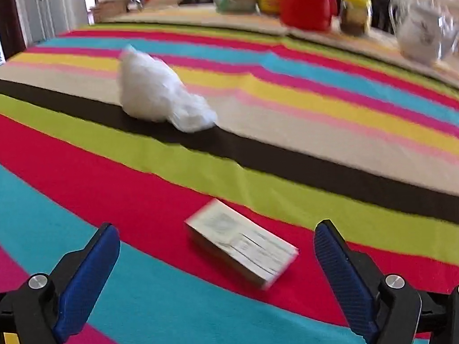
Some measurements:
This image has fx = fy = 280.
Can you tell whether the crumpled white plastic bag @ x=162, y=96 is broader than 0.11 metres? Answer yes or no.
no
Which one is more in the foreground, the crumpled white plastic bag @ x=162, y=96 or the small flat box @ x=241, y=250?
small flat box
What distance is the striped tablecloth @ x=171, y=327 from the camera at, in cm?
13.5
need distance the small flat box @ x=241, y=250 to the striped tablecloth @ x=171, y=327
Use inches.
2.5
